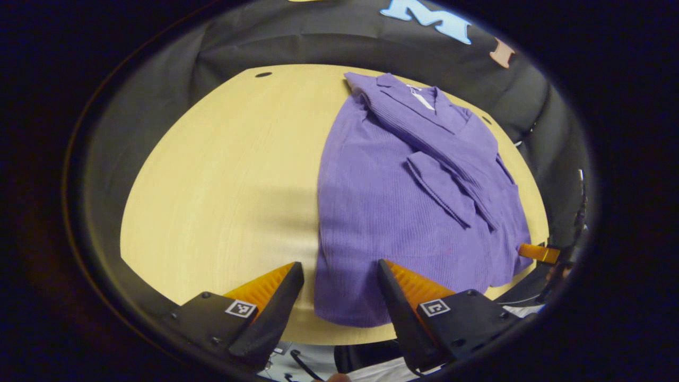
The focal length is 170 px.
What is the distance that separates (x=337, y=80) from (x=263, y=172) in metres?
0.404

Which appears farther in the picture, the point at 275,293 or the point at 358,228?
the point at 358,228

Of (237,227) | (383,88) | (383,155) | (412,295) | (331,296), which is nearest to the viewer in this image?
(412,295)

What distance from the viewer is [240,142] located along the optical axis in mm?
227

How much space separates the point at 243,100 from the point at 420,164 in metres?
0.419

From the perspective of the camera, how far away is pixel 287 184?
0.196m

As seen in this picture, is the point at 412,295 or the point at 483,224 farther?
the point at 483,224

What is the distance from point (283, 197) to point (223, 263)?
11.3 cm

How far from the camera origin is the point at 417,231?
0.175 m

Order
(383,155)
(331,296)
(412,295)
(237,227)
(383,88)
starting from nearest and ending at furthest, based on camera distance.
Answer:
(412,295) → (331,296) → (237,227) → (383,155) → (383,88)

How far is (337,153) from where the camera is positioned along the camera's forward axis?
0.733 ft

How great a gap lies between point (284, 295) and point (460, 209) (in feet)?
0.771

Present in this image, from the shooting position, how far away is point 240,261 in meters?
0.142

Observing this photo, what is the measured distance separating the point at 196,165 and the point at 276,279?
0.240m

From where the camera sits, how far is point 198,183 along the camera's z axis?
18.2 centimetres

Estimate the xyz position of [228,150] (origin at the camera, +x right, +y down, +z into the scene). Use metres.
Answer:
(-0.174, -0.077, 0.217)

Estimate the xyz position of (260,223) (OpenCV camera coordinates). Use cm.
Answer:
(-8.5, 3.6, 16.8)

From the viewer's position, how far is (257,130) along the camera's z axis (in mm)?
245

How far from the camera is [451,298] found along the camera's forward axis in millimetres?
61

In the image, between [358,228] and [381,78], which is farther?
[381,78]

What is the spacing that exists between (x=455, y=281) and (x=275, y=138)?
338 millimetres

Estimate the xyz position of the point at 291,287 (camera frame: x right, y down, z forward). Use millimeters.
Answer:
(-36, 81, 107)

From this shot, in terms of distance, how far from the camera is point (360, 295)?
0.133m
